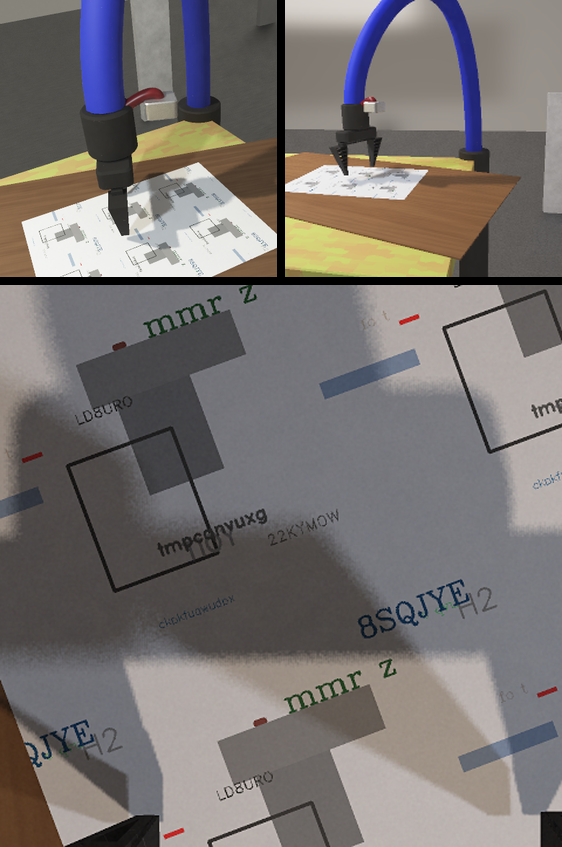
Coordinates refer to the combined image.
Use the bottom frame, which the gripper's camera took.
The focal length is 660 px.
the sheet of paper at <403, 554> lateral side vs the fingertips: right
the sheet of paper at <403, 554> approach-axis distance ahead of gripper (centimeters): 1
